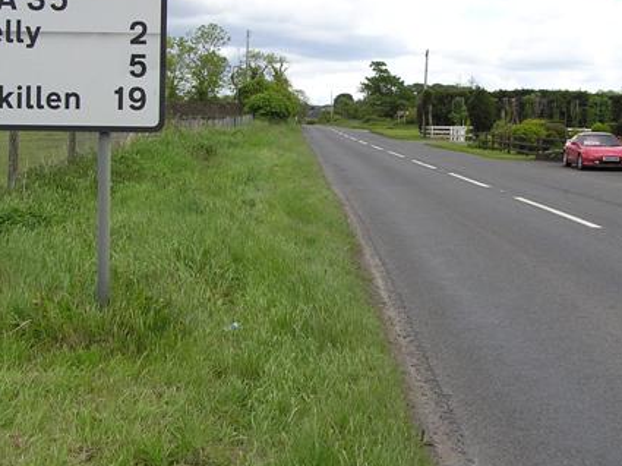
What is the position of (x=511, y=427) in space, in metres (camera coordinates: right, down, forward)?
(1.08, 1.05, 4.73)

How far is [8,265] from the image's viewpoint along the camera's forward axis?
625 centimetres

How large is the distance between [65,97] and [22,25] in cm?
52

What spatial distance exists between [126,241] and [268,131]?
41294 mm

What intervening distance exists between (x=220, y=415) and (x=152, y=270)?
2.57 m

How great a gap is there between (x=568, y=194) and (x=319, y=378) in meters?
15.1

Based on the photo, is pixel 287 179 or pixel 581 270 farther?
pixel 287 179

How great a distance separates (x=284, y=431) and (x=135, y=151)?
12569 millimetres

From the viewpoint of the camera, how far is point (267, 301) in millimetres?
6312

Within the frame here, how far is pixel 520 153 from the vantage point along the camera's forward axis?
41.1m

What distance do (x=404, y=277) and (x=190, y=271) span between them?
2.79m

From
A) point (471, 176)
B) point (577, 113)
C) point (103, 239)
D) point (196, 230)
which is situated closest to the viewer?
point (103, 239)

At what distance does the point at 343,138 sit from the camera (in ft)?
197

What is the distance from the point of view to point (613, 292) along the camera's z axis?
815 centimetres

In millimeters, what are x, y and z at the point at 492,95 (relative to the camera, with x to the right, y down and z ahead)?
(13962, -10529, 67496)

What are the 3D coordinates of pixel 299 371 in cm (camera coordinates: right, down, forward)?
(-6, 75, 476)

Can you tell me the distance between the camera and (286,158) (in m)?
25.8

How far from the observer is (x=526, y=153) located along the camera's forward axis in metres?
40.3

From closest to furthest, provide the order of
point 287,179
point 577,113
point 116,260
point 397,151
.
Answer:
1. point 116,260
2. point 287,179
3. point 397,151
4. point 577,113

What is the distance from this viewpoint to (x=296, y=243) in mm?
9397

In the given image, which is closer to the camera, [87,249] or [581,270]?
[87,249]

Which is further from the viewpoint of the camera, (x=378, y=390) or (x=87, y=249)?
(x=87, y=249)

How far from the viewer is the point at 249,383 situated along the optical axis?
4.55 metres
